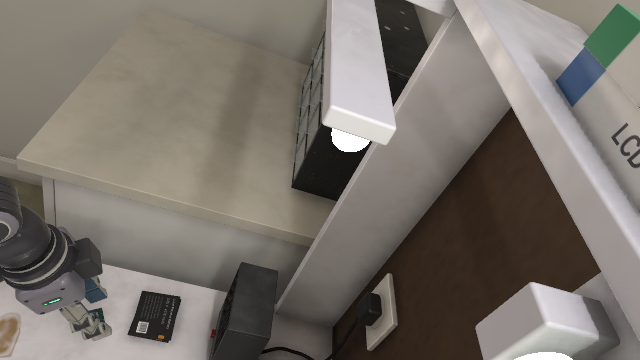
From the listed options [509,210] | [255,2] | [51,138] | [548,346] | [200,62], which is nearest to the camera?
[548,346]

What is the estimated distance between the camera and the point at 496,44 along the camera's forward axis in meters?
0.301

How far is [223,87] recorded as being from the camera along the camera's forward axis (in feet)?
3.284

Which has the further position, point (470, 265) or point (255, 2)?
point (255, 2)

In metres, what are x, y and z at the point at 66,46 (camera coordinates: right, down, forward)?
(-0.759, -0.400, 1.295)

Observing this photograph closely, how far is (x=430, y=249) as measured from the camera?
56.2 cm

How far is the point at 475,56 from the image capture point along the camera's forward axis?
0.448 m

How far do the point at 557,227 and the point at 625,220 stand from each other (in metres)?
0.214

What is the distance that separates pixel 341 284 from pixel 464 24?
1.508ft

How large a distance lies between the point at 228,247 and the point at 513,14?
0.625 m

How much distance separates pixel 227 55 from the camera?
1.106 meters

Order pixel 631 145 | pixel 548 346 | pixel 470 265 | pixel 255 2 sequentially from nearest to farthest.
pixel 548 346 → pixel 631 145 → pixel 470 265 → pixel 255 2

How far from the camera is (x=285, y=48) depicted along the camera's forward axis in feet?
4.196

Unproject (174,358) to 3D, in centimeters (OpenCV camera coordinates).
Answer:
(-22.9, 28.1, 68.2)

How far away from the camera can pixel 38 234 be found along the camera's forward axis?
410 millimetres

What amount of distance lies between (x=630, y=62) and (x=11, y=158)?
6.202 ft

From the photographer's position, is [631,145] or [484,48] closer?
[631,145]

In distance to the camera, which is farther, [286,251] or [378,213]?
[286,251]

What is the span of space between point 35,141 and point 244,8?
27.44 inches

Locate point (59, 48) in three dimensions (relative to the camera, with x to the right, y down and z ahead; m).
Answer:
(-0.783, -0.395, 1.300)

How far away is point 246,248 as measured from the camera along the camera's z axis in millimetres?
819

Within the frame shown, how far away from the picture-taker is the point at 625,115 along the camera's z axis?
0.209 m

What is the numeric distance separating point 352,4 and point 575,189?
22.9 centimetres
